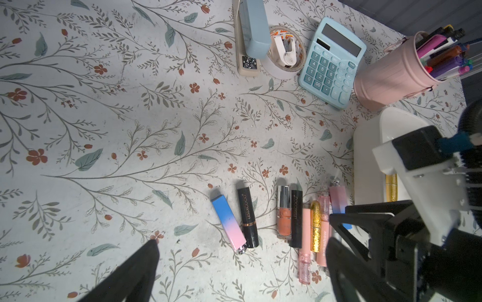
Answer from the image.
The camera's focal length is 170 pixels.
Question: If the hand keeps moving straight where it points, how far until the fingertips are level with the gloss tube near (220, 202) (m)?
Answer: 0.115 m from the fingertips.

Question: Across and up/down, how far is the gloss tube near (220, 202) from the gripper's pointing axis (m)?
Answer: You'd move 0.028 m left and 0.076 m down.

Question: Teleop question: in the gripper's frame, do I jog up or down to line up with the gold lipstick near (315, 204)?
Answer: Shift down.

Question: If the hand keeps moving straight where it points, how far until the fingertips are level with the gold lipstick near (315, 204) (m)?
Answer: 0.152 m from the fingertips.

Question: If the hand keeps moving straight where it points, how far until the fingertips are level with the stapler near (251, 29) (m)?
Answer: 0.236 m from the fingertips.

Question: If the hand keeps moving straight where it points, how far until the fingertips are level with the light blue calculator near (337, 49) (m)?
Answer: 0.344 m from the fingertips.

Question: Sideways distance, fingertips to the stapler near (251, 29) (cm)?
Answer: 1.7 cm right, roughly.

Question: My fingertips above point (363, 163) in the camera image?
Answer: No.

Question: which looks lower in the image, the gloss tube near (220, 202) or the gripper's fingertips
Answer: The gripper's fingertips are lower in the image.

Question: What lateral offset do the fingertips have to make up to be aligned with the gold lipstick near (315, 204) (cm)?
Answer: It's 12.5 cm right.

